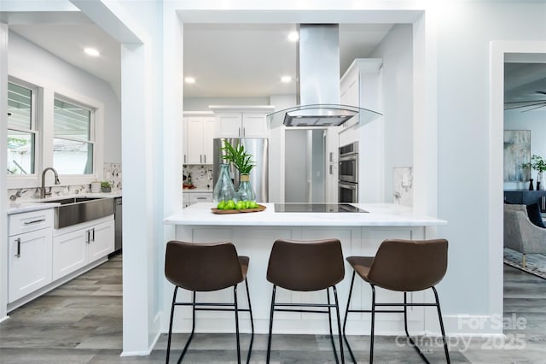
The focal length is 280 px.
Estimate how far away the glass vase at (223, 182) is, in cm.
230.5
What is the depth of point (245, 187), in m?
2.354
